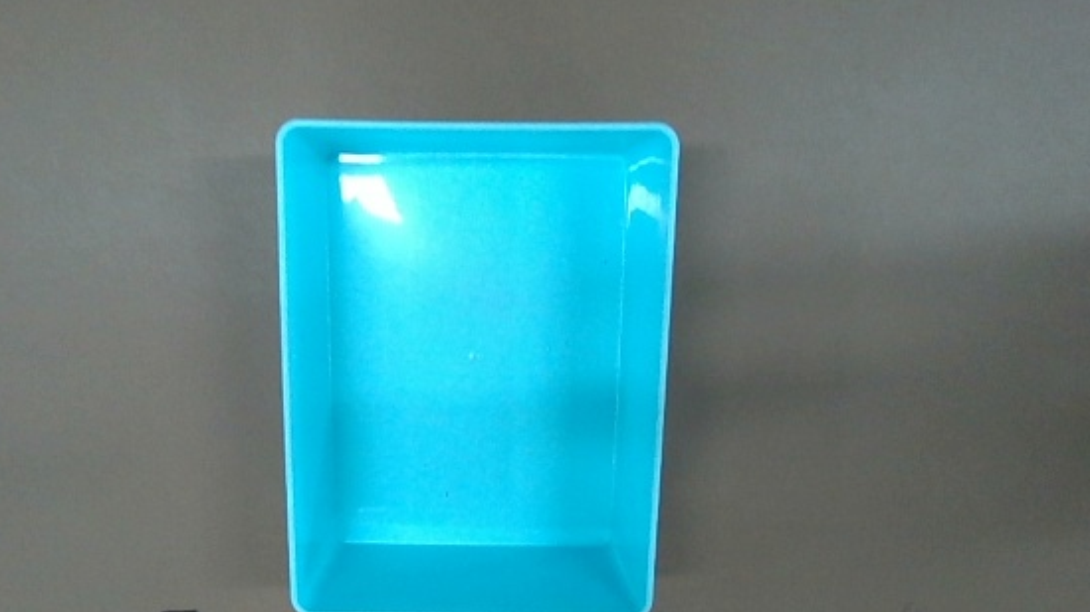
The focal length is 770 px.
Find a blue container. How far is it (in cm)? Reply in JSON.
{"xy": [476, 270], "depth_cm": 57.3}
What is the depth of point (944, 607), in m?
0.625
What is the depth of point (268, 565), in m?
0.614
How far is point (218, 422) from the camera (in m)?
0.593
